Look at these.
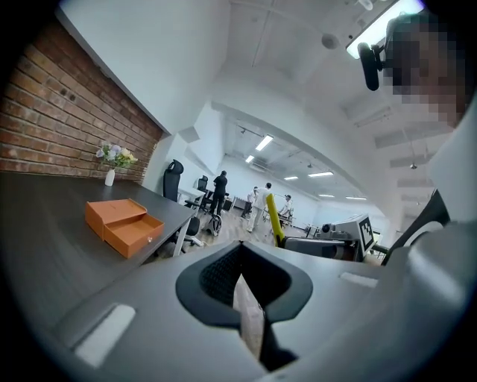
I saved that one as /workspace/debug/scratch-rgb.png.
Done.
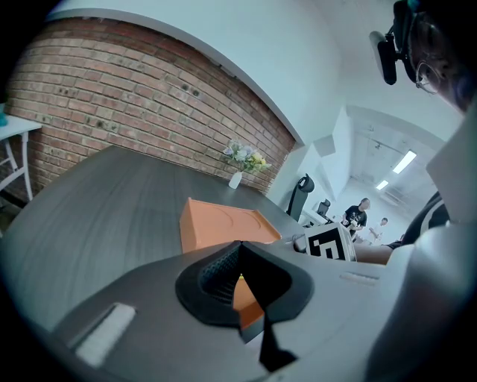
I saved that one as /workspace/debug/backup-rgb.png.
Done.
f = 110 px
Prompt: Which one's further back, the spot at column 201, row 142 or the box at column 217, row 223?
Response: The spot at column 201, row 142.

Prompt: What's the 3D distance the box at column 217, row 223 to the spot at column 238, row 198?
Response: 0.4 metres.

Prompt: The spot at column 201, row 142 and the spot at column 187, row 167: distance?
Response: 0.2 metres.

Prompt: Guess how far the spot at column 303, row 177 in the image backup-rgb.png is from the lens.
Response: 1.1 metres.

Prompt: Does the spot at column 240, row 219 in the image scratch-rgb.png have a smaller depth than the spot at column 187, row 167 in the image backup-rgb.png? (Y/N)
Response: N.

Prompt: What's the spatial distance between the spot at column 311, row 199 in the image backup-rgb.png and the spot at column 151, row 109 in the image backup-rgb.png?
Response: 3.1 metres.

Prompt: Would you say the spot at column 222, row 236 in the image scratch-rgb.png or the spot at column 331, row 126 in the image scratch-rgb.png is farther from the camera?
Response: The spot at column 222, row 236 in the image scratch-rgb.png.

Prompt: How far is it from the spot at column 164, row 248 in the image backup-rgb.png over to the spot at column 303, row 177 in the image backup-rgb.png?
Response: 1.3 metres.

